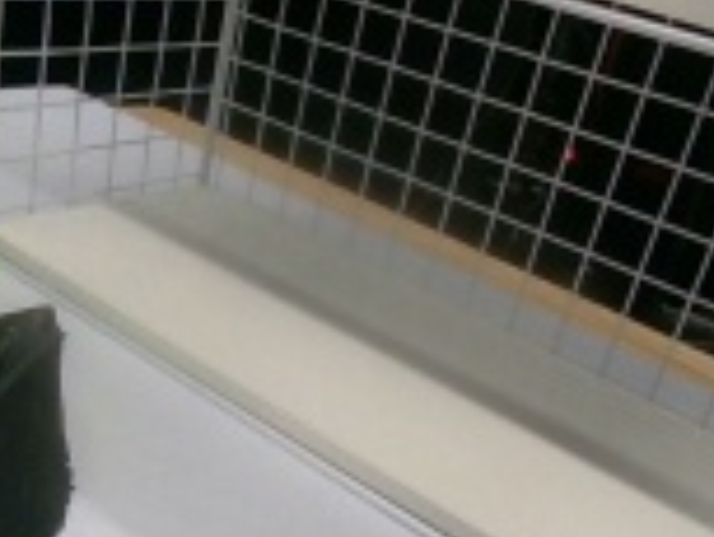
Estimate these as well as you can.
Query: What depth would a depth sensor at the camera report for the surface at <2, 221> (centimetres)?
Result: 49.7 cm.
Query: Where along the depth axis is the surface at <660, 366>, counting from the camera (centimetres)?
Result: 53.3 cm.
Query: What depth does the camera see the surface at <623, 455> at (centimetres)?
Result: 41.6 cm.
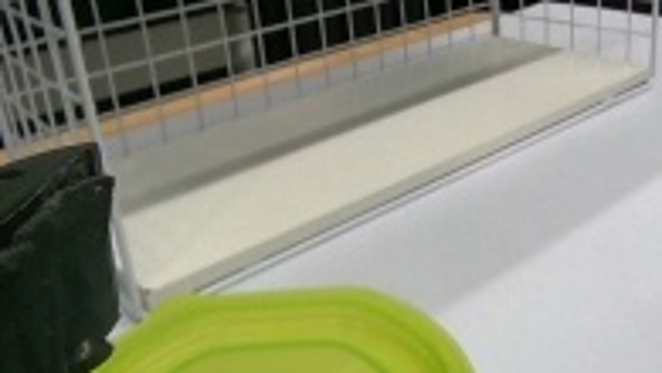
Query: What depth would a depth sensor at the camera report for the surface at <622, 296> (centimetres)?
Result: 30.2 cm.
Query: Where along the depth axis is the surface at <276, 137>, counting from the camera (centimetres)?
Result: 46.2 cm.
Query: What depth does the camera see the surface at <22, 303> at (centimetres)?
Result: 7.5 cm.
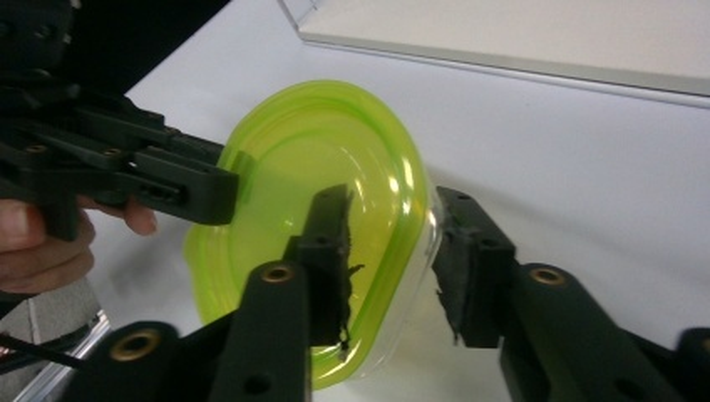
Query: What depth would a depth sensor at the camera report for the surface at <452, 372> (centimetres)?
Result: 14.1 cm.
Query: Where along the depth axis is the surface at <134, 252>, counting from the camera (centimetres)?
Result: 26.8 cm.
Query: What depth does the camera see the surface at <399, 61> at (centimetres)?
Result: 26.8 cm.
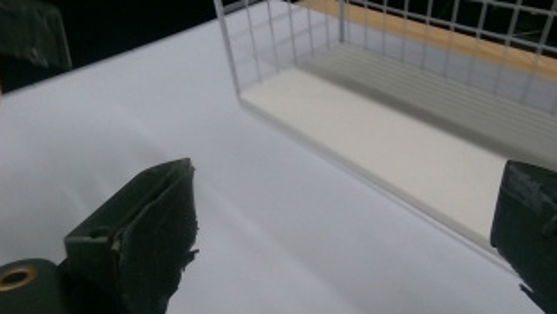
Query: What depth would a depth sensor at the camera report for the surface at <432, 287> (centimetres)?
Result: 22.4 cm.
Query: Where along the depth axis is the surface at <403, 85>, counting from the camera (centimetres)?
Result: 37.3 cm.
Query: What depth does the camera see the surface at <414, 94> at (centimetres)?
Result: 35.8 cm.
